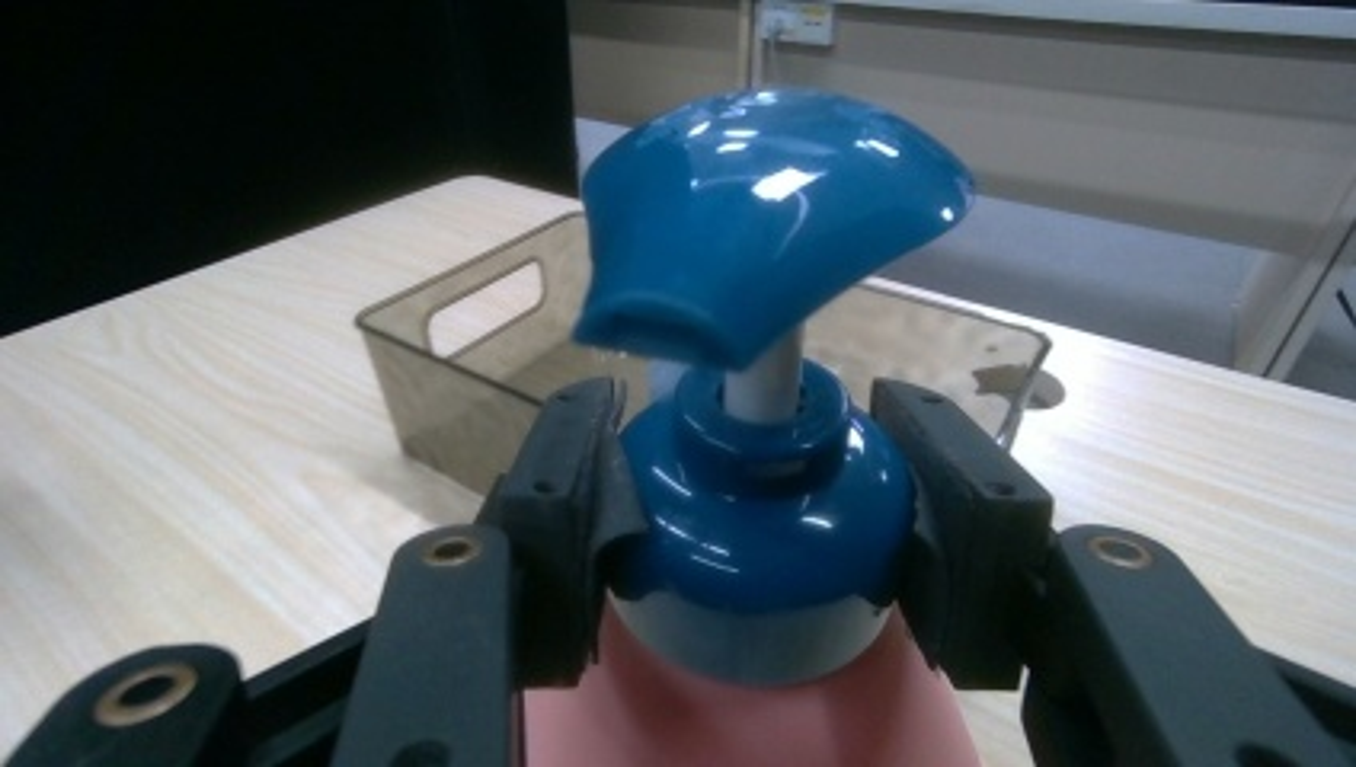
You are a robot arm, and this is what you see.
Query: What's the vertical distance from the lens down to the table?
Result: 22.6 cm
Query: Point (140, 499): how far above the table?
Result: 0.0 cm
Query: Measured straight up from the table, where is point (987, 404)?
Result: 3.6 cm
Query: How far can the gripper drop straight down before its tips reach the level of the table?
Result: 15.6 cm
